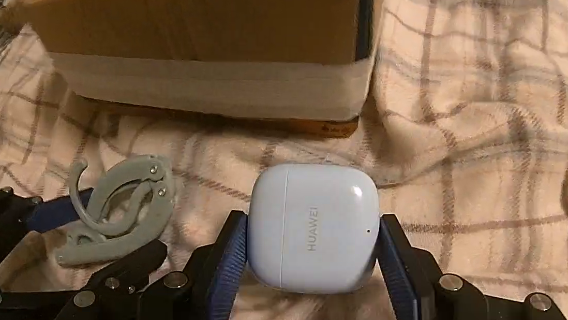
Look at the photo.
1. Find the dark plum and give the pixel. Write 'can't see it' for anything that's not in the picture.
can't see it
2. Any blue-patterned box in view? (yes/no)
no
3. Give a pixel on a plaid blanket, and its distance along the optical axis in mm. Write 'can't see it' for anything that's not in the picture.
(520, 100), 167 mm
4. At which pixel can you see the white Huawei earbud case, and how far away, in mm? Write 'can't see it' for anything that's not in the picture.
(310, 230), 107 mm
